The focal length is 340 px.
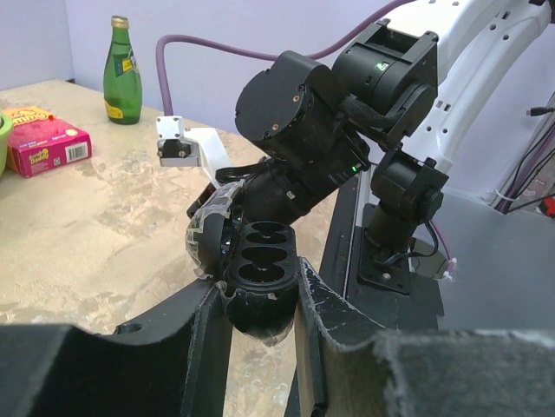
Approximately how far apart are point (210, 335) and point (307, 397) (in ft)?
0.097

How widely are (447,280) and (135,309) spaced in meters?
0.406

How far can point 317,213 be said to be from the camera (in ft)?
1.825

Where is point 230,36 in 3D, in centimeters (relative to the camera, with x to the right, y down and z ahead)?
(-10.8, -35.8, 68.7)

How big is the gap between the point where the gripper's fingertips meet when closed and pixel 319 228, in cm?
38.2

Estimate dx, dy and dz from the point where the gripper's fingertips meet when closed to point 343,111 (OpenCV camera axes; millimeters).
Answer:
(53, -98, 101)

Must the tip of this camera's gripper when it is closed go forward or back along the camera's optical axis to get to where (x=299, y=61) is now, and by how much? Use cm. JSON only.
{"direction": "forward", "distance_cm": 7.0}

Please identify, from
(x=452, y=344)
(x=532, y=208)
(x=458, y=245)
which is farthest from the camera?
(x=532, y=208)

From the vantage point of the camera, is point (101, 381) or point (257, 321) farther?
point (257, 321)

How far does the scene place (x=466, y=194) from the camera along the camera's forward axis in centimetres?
71.9

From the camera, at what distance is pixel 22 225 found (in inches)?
15.56

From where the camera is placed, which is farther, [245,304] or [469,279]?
[469,279]

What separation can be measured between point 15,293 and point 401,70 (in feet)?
1.315

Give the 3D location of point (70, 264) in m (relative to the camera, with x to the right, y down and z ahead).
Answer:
(-0.232, 0.058, 0.366)

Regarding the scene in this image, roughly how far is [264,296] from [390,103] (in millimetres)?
208

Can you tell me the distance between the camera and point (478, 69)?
0.372 metres

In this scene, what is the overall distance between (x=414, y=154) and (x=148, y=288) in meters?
0.344

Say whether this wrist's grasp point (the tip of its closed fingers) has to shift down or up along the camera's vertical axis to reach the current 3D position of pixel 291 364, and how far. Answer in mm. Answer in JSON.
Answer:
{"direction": "down", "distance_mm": 125}

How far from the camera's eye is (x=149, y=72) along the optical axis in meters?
0.773

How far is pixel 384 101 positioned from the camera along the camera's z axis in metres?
0.259

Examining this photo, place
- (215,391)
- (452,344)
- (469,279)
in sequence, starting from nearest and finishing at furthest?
(452,344)
(215,391)
(469,279)

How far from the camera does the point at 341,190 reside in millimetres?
638

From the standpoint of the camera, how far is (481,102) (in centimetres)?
38.7

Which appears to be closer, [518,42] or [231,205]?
[231,205]

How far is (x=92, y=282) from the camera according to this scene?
0.353 m

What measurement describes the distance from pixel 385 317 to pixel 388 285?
0.051m

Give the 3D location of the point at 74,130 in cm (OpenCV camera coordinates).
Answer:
(-32.5, -12.5, 52.2)
